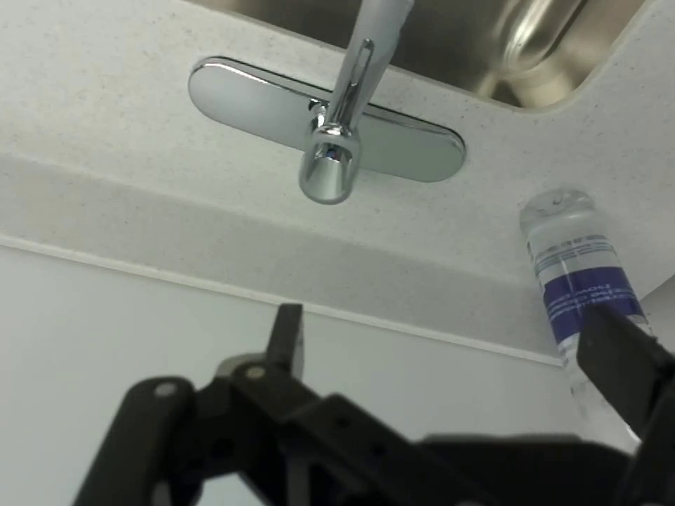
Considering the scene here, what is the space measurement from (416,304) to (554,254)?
0.146 metres

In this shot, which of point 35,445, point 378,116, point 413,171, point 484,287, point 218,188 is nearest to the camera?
point 35,445

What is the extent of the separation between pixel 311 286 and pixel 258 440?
406mm

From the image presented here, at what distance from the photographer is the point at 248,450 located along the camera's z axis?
0.117 metres

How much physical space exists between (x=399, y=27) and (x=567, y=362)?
1.055 ft

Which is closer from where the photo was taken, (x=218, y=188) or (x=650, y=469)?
(x=650, y=469)

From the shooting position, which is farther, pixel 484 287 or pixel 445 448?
pixel 484 287

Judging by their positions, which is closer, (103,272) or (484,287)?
(103,272)

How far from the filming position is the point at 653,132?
0.465 m

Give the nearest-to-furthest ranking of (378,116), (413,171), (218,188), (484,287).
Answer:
(378,116), (413,171), (218,188), (484,287)

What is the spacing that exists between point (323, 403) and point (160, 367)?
0.371 metres

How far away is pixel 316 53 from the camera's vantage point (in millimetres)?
422

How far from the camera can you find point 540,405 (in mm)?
526

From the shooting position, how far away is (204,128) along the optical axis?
0.479m

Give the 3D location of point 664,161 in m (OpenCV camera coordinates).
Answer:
(0.309, -0.086, 0.487)

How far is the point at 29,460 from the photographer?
0.362 metres

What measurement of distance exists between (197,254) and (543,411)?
1.251 ft

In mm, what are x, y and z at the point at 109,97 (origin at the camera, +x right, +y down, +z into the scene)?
(-202, -138, 459)

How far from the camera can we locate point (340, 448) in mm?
85

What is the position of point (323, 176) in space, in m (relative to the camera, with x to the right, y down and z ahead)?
(-0.010, -0.055, 0.374)

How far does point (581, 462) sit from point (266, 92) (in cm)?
40.0

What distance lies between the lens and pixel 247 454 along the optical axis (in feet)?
0.384

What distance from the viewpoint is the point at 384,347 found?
51.4 cm
